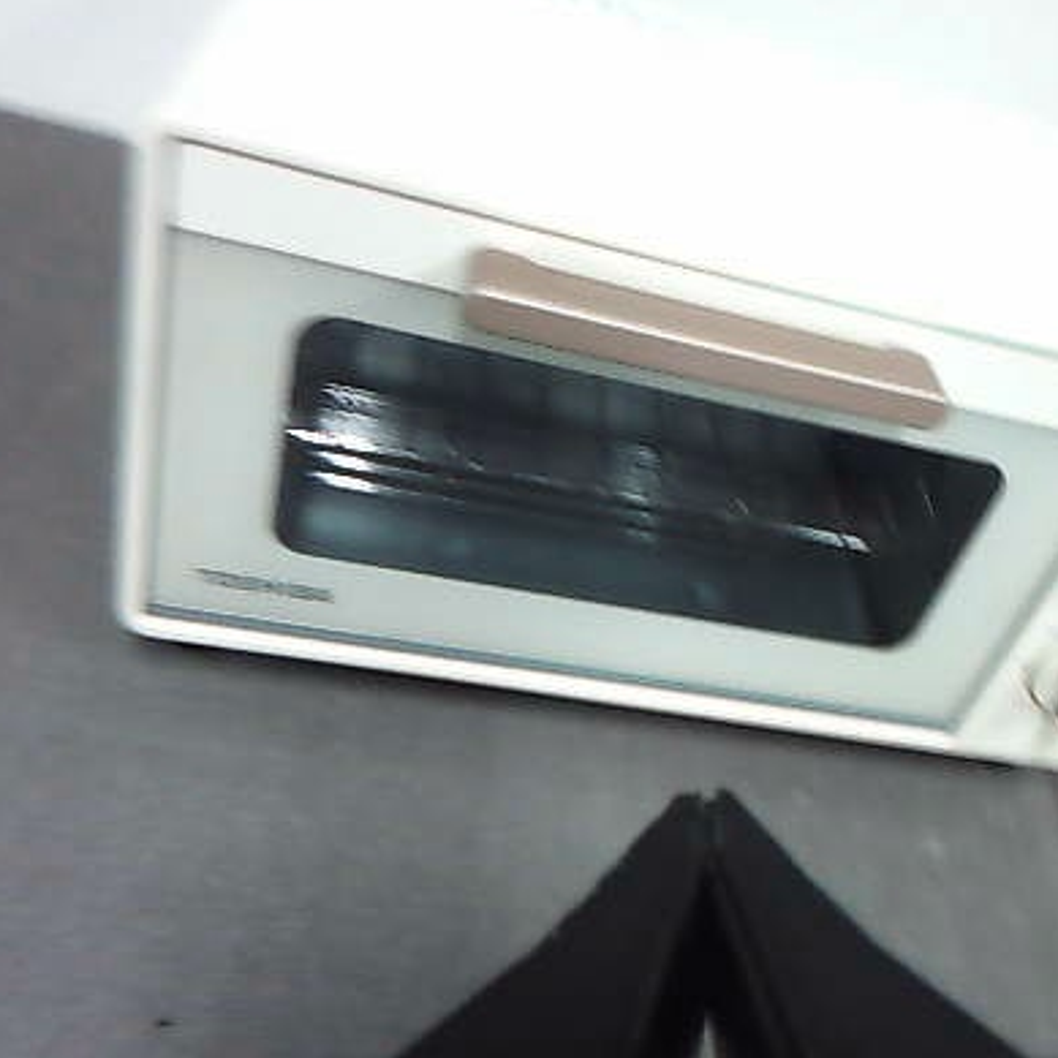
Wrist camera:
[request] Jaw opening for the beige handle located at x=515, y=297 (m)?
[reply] 0.019 m
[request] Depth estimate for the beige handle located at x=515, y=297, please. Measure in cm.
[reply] 31.1 cm
